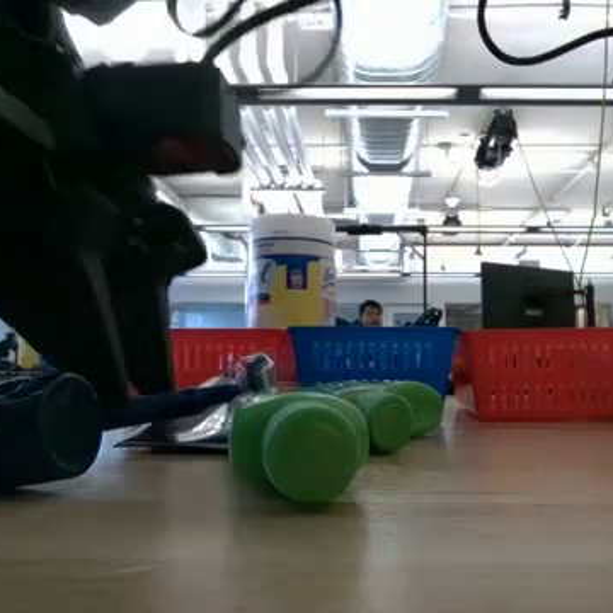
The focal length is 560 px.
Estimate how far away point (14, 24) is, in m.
0.22
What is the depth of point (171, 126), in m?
0.22
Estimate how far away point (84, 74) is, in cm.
22.3
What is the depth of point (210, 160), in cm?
25.6
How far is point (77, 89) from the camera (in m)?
0.21
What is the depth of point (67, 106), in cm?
21.2
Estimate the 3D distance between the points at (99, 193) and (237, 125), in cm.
8.0
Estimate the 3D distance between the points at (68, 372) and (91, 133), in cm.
9.0
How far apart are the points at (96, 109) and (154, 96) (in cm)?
2.3
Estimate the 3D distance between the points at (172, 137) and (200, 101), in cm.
2.2
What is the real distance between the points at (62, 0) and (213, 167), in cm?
8.9
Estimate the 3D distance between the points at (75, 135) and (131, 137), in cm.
2.2
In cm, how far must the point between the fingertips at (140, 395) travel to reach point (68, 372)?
3.3
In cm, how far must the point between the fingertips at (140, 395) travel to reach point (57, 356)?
3.8
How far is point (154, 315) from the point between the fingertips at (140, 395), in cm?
4.4
